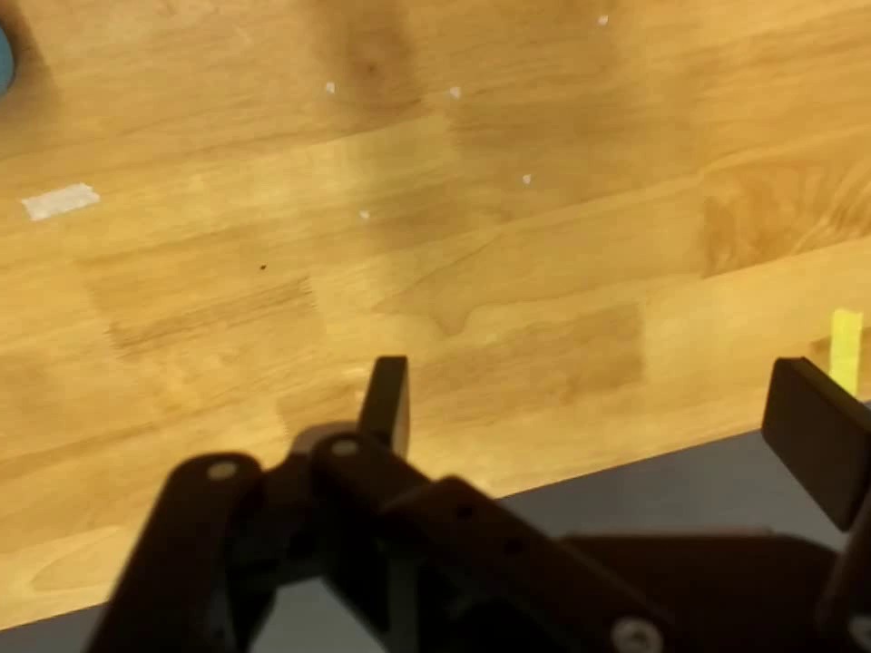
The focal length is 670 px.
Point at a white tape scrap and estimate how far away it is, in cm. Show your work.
Position in the image: (70, 198)
Opposite edges: (27, 211), (94, 191)
Span in pixels = √((94 − 27)² + (211 − 191)²) = 70 px
Physical span ≈ 4.1 cm
Depth = focal length × physical span ÷ span in pixels = 670 × 4.1 ÷ 70 = 39.2 cm
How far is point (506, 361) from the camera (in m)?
0.49
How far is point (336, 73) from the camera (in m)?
0.39
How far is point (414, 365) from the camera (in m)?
0.48
